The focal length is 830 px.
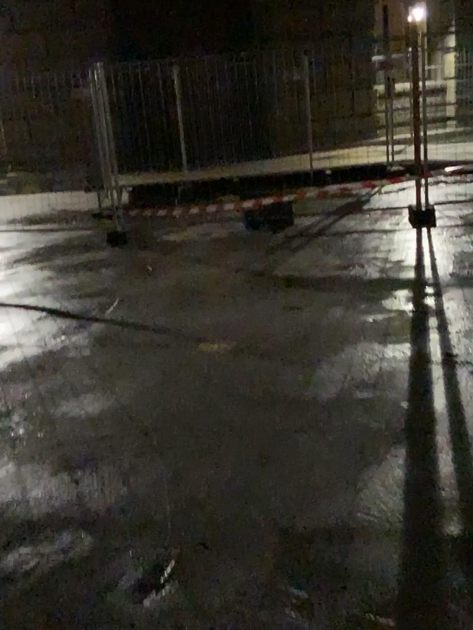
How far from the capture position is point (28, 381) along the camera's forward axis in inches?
174

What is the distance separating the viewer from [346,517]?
8.94 ft

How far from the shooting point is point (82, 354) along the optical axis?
4.79 m

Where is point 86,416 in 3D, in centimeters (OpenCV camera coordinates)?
(-69, 47, 386)

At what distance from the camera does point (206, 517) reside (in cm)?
280

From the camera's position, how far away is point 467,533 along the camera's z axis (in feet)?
8.38

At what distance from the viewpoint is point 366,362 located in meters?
4.36

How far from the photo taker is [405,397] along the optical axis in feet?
12.5

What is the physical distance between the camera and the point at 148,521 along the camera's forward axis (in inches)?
110

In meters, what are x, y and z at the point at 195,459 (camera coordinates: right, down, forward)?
(-0.16, 0.58, 3.31)

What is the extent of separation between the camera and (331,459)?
10.5ft

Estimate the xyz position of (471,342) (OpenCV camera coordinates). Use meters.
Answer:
(1.29, 0.15, 4.51)
